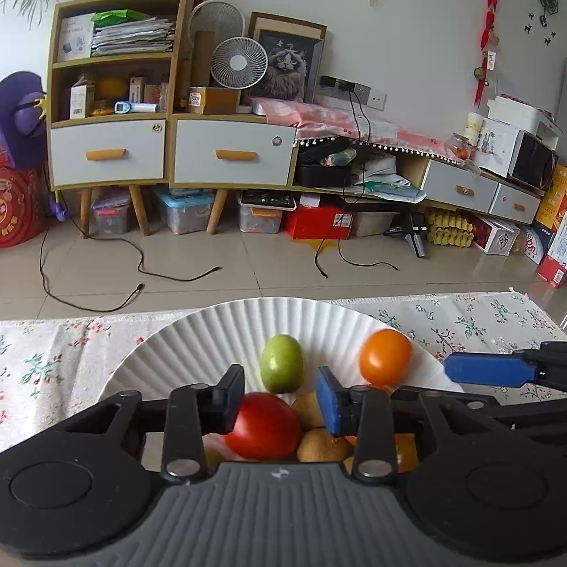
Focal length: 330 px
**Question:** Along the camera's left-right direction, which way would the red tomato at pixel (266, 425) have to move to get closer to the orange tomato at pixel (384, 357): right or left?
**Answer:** right

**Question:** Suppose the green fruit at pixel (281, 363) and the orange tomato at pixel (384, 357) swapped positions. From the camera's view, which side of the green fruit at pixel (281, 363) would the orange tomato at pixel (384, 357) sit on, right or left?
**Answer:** left

